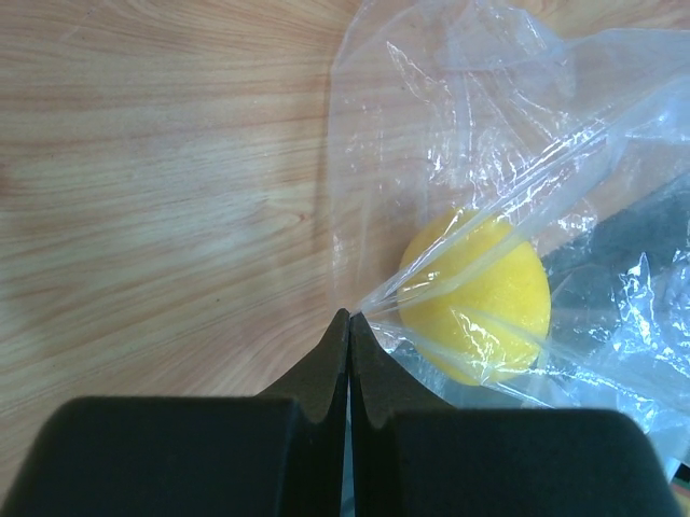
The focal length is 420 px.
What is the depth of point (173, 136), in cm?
13.1
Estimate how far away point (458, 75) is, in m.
0.206
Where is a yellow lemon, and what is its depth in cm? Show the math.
Location: (487, 322)
Opposite edges: (440, 255), (529, 366)
Size in pixels = √((529 - 440)² + (366 - 255)²) = 142 px
Real size ≈ 6.0 cm
Depth = focal length × real size / size in pixels = 420 × 6.0 / 142 = 17.7 cm
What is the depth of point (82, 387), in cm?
12.9
